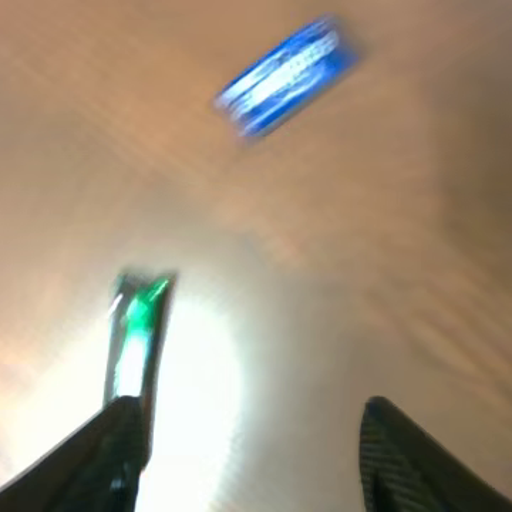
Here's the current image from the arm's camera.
Q: To grasp the blue packet at (312,57), what opening width is needed, in inches? Just the number.
A: 1.7
Q: depth from camera for the blue packet at (312,57)
(Unit: inches) Just the number.
A: 12.1
Q: What is the real-world size of the blue packet at (312,57) at its longest, in inches? Just the number.
A: 3.8
